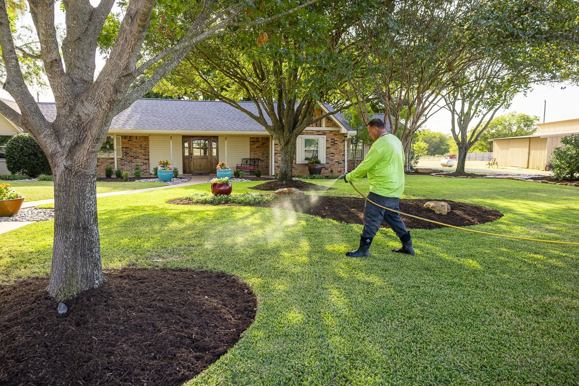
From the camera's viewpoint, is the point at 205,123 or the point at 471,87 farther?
the point at 205,123

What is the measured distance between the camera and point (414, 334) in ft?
8.70

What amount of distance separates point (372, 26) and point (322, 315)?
6.76 meters

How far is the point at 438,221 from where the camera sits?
6.85m

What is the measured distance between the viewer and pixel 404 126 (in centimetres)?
842

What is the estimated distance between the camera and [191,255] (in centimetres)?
456

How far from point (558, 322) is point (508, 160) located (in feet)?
125

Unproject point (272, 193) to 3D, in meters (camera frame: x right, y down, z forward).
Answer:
(-0.59, 0.01, 11.22)

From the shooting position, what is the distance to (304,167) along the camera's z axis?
19259 millimetres

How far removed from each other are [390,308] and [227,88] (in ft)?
46.0

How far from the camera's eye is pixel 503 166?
113ft

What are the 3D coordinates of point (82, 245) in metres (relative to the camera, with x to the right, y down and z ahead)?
(-1.85, 0.47, 2.90)

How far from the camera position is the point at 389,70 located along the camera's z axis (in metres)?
7.69

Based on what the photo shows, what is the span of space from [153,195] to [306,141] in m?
10.7

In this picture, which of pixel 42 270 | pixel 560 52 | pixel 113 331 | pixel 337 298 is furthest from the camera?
pixel 560 52

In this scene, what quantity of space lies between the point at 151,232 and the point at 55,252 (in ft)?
10.0

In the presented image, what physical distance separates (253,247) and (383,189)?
2.13 m

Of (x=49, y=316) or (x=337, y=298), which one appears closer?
(x=49, y=316)

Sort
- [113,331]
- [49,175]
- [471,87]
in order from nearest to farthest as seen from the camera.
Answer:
[113,331]
[471,87]
[49,175]

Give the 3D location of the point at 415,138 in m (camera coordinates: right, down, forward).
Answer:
(12.49, -5.38, 31.93)

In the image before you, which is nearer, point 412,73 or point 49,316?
point 49,316

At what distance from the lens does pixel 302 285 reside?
3.59 meters

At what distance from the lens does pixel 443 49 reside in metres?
7.24
